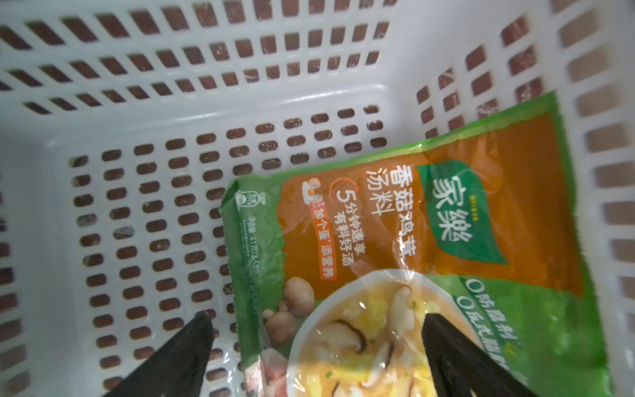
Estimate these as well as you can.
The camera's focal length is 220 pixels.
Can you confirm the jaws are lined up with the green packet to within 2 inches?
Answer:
yes
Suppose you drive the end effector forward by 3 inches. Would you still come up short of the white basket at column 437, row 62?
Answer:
no
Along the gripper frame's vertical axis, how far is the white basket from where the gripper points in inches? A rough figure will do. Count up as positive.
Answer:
4
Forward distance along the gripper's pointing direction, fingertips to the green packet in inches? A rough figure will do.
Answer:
1
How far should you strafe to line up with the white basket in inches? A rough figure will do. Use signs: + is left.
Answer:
-2
